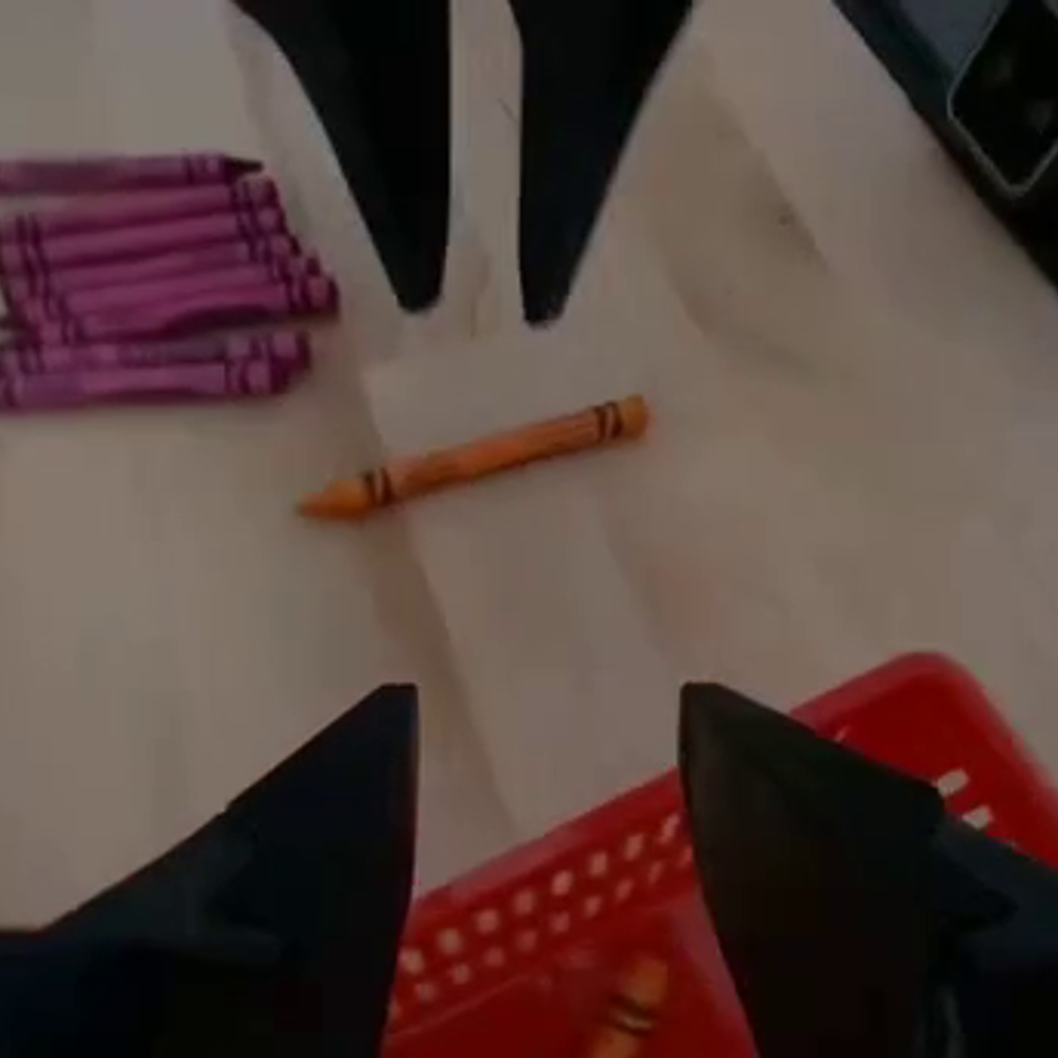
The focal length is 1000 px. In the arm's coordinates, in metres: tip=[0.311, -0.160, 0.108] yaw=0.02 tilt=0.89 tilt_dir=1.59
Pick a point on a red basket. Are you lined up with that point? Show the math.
Red basket: at (521, 939)
Spot straight below the gripper: (540, 877)
Offset right in the image ≈ -0.002 m
Offset up in the image ≈ -0.004 m
Image right, in the arm's axes = (cos(yaw), sin(yaw)) = (cos(0.02), sin(0.02)) = (1.000, 0.020)
Image up, in the arm's axes = (-sin(yaw), cos(yaw)) = (-0.020, 1.000)
Move = offset right · image right + offset up · image up = -0.002 · (1.000, 0.020) + (-0.004) · (-0.020, 1.000) = (-0.002, -0.004) m
Target = tip + move = (0.311, -0.160) + (-0.002, -0.004) = (0.309, -0.164) m
Length of the move = √((-0.002)² + (-0.004)²) = 0.004 m
Lined up (within 0.02 m)? 0.004 < 0.02, so yes
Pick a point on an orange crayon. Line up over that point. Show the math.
Orange crayon: at (632, 1031)
Spot straight below the gripper: (540, 877)
Offset right in the image ≈ 0.020 m
Offset up in the image ≈ -0.019 m
Image right, in the arm's axes = (cos(yaw), sin(yaw)) = (cos(0.02), sin(0.02)) = (1.000, 0.020)
Image up, in the arm's axes = (-sin(yaw), cos(yaw)) = (-0.020, 1.000)
Move = offset right · image right + offset up · image up = 0.020 · (1.000, 0.020) + (-0.019) · (-0.020, 1.000) = (0.020, -0.019) m
Target = tip + move = (0.311, -0.160) + (0.020, -0.019) = (0.331, -0.179) m
Length of the move = √(0.020² + (-0.019)²) = 0.028 m
Lined up before the move (within 0.02 m)? 0.028 ≥ 0.02, so no
